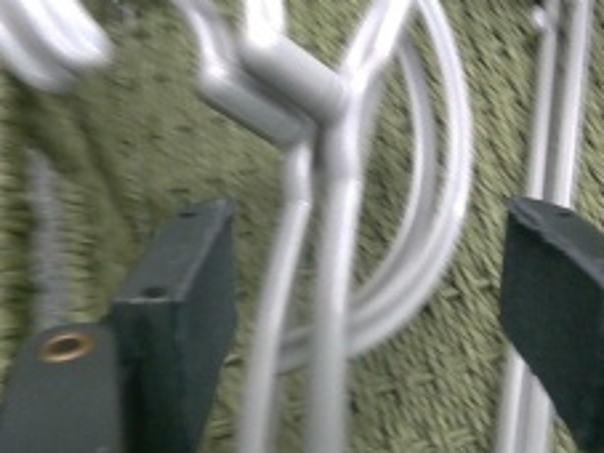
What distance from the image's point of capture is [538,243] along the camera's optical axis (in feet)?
0.300

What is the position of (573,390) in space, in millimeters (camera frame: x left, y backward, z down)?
(-39, -82, 23)

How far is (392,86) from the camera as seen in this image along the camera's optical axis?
0.796 feet

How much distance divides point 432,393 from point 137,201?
0.129 m

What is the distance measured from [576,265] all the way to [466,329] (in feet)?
0.411

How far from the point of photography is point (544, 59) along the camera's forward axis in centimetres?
23.7

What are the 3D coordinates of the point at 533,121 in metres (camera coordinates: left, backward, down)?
(-0.095, -0.230, -0.043)

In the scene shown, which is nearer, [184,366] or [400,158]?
[184,366]

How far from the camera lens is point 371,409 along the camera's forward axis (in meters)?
0.193

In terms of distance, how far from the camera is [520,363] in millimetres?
194

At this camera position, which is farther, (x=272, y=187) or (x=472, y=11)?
(x=472, y=11)

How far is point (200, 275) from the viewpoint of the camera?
3.13 inches

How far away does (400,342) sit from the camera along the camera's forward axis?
20.1cm

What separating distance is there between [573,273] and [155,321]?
2.28 inches

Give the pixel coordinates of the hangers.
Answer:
(333, 187)

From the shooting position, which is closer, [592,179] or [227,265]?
[227,265]

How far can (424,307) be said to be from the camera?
0.206 meters
